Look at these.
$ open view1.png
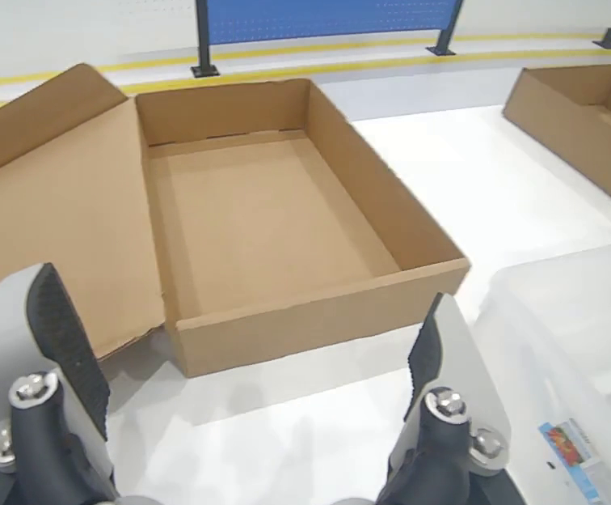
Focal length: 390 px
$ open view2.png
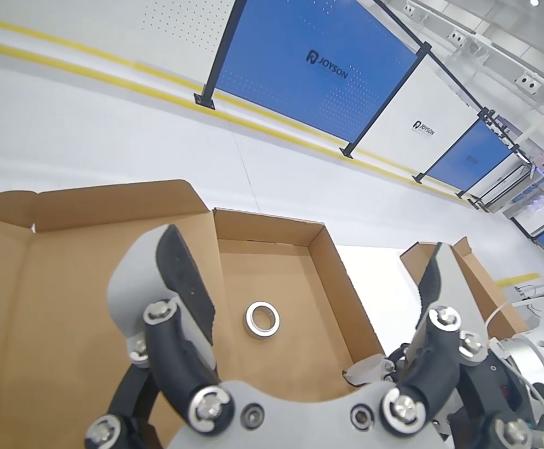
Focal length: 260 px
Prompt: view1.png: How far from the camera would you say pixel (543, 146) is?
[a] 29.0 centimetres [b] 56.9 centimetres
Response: b

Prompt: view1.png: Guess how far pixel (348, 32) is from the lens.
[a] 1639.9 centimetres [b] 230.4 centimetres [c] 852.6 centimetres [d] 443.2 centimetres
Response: b

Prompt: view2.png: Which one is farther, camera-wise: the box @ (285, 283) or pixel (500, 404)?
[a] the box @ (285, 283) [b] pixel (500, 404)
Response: a

